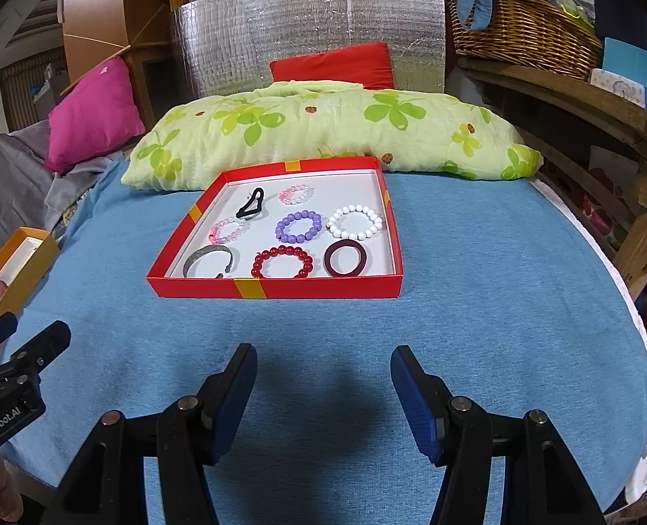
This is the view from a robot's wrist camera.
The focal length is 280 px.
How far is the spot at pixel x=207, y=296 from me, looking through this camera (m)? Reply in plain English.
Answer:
Roughly 0.268 metres.
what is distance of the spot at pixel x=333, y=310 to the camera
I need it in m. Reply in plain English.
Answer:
0.246 metres or so.
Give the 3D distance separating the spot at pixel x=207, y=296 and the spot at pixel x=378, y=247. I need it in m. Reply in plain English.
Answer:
Straight line: 0.189 metres.
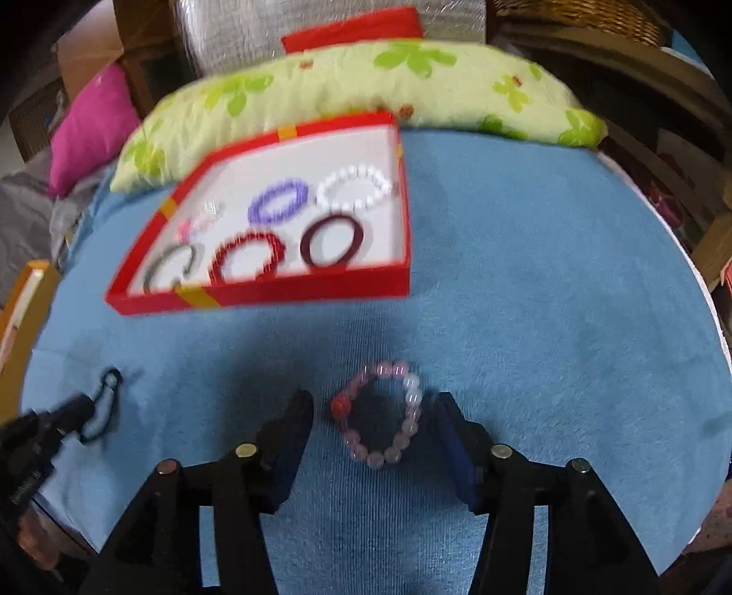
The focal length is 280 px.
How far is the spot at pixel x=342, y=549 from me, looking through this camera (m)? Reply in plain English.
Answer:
Roughly 0.098 metres.
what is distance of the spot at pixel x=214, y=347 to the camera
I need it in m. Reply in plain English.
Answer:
0.160 metres or so.
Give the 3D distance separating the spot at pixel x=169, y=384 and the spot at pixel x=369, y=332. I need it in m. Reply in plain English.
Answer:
Straight line: 0.139 metres.
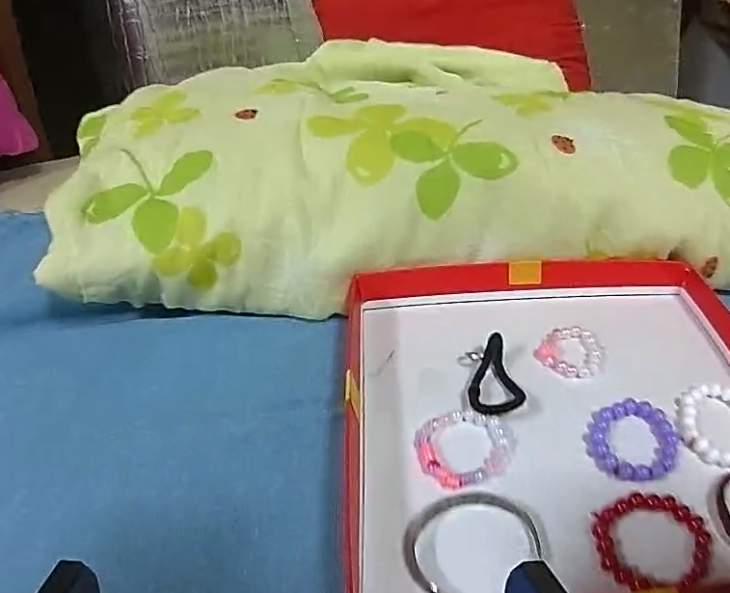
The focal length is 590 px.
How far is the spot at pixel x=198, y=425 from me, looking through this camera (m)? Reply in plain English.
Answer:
Roughly 0.348 metres.
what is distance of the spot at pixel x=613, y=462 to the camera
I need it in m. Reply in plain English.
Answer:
0.288 metres or so.
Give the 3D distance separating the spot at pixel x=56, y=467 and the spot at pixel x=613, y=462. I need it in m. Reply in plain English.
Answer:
Straight line: 0.330 metres.
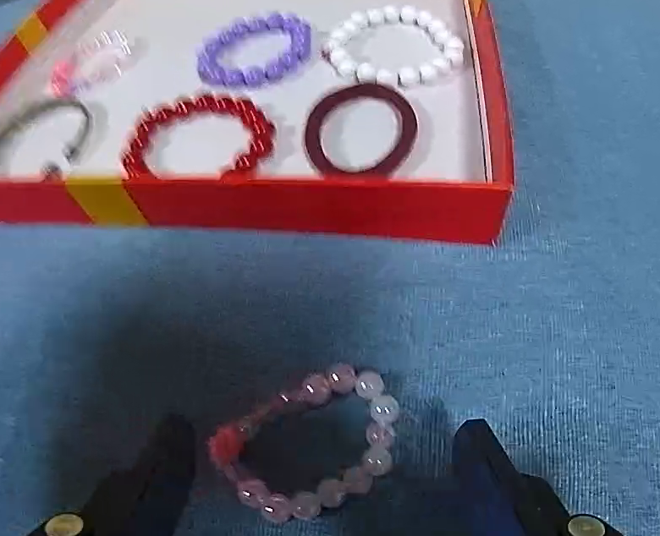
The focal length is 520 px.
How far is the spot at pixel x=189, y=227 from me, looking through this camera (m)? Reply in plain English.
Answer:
Roughly 0.184 metres.
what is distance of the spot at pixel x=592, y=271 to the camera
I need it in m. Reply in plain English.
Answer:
0.164 metres or so.
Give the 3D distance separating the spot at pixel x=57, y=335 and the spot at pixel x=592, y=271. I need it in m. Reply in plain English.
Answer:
Straight line: 0.188 metres.
